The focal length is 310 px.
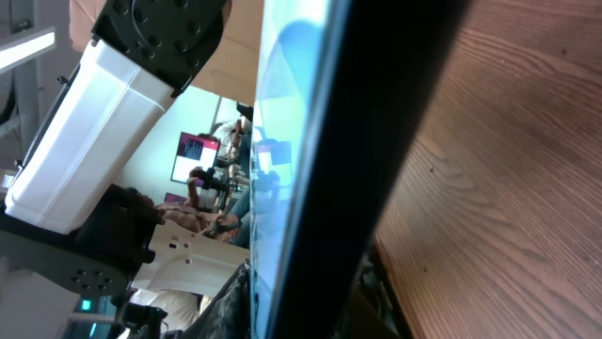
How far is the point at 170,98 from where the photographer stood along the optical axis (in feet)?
0.64

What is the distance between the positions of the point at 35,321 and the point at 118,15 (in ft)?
14.01

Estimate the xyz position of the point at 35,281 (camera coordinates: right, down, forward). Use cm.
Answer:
(-287.0, 123.3, 329.7)

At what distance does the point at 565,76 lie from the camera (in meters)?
0.32

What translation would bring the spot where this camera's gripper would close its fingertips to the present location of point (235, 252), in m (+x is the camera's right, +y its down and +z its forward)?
(-0.076, 0.068, 0.276)

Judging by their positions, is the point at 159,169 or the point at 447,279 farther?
the point at 159,169

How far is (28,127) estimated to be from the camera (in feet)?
9.92

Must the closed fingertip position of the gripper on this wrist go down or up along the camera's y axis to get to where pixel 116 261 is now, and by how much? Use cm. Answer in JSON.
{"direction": "down", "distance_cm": 4.9}

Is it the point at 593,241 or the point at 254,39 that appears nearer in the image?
the point at 593,241

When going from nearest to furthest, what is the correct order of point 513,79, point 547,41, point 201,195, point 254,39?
point 547,41 < point 513,79 < point 254,39 < point 201,195

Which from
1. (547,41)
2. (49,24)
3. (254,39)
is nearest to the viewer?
(547,41)

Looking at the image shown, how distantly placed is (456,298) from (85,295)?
1.313 ft

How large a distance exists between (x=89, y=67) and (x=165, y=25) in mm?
55

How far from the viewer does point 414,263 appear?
44.4 cm

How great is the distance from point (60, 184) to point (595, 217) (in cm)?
43.8

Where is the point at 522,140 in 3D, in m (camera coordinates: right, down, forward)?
(0.252, -0.031, 0.340)

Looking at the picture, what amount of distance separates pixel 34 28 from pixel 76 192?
341.2 centimetres

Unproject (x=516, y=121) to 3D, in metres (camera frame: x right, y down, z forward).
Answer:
(0.254, -0.055, 0.352)

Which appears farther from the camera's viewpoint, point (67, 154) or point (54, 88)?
point (54, 88)

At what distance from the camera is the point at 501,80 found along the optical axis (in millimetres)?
384

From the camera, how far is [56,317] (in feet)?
10.49

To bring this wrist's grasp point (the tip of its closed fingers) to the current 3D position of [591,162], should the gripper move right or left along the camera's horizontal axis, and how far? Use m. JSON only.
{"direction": "right", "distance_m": 0.268}

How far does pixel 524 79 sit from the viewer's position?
35.6cm

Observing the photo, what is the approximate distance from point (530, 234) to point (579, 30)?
0.713 feet

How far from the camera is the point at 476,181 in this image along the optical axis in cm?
38.1

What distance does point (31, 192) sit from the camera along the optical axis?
0.23 meters

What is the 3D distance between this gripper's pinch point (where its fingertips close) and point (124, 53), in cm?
16.6
